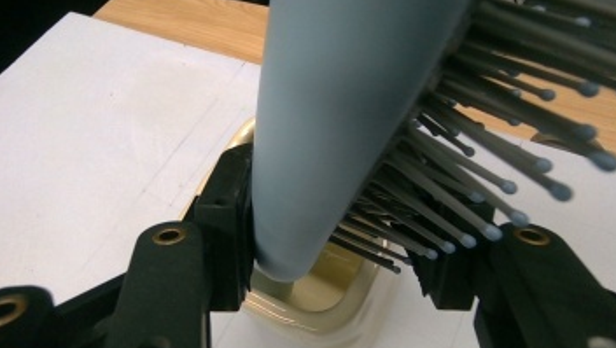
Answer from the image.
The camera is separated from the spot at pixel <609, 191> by 24.0 cm.
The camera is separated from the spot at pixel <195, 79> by 35.6 cm.
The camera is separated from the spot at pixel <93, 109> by 35.9 cm.
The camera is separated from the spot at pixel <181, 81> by 35.8 cm.
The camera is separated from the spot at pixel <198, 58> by 37.2 cm.
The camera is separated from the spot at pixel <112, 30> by 42.1 cm.
